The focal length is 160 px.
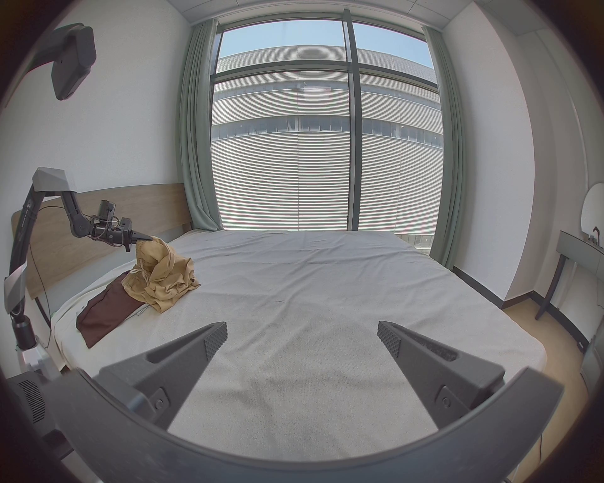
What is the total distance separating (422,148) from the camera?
1226 mm

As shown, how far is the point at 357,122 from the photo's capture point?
118.3cm

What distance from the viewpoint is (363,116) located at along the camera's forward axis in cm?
119.6

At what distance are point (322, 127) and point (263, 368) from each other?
1717 mm

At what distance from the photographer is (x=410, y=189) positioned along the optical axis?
4.448 feet

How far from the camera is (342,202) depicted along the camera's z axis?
154.4 cm

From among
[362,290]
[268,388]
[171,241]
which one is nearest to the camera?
[268,388]

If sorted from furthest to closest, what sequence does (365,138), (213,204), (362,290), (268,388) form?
1. (213,204)
2. (365,138)
3. (362,290)
4. (268,388)

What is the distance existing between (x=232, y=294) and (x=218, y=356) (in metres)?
0.26

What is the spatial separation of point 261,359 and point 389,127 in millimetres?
1840

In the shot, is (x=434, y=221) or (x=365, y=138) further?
(x=434, y=221)

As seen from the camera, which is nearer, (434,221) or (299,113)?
(299,113)

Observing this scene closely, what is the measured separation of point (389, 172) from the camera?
132.7 centimetres

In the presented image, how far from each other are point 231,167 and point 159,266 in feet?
4.14

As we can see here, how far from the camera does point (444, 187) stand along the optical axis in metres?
1.21

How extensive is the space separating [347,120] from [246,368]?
6.056 ft

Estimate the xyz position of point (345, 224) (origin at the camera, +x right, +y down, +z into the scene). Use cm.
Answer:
(43.9, -16.8, 160.8)

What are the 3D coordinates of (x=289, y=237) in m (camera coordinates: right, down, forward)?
(-0.093, -0.031, 1.247)

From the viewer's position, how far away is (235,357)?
12.69 inches

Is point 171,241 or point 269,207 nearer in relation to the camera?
point 171,241

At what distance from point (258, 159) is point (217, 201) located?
579mm

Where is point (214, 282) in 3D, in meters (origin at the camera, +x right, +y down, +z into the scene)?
(-0.369, 0.173, 0.625)

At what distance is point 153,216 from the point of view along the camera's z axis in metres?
0.99
